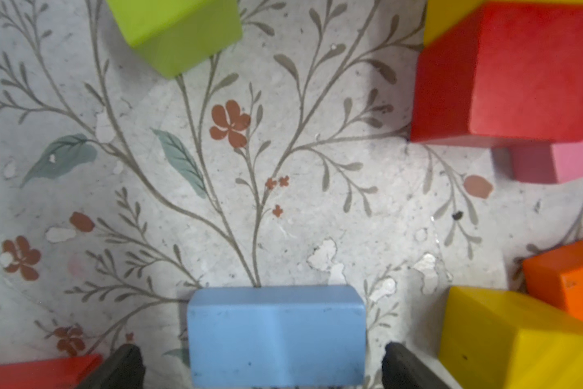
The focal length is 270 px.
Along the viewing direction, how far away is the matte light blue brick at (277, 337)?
~96 mm

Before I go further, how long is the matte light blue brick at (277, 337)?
~62 mm

